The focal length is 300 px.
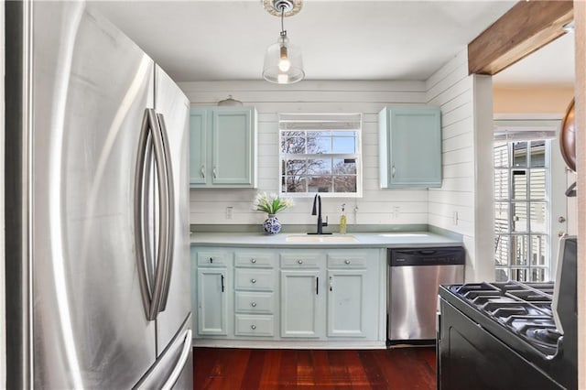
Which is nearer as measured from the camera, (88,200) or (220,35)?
(88,200)

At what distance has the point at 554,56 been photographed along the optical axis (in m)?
2.64

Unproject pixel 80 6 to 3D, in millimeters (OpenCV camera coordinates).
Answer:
(-504, -445, 713)

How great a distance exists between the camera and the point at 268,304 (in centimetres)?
248

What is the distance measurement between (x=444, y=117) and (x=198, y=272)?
8.57 ft

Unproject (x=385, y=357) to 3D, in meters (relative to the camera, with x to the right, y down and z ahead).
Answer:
(0.73, 1.30, 2.40)

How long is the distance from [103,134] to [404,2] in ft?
6.23

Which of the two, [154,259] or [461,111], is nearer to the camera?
[154,259]

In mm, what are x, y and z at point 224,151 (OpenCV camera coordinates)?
(-650, -414, 2871)

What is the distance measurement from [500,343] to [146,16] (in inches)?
99.6

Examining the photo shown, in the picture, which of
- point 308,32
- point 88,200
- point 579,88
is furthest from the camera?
point 308,32

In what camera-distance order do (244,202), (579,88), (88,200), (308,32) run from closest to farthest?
(579,88), (88,200), (308,32), (244,202)

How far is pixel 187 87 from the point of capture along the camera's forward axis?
3.19 meters

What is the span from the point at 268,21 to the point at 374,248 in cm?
188

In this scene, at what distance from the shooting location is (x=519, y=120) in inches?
134

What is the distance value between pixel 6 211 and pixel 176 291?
813 mm

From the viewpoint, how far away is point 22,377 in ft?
1.90

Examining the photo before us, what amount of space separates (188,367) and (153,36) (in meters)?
2.25

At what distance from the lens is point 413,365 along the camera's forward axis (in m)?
2.30

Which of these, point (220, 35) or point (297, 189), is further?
point (297, 189)

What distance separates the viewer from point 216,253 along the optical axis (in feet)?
8.27

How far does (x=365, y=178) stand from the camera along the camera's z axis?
3.19m

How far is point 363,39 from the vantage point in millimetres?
2311
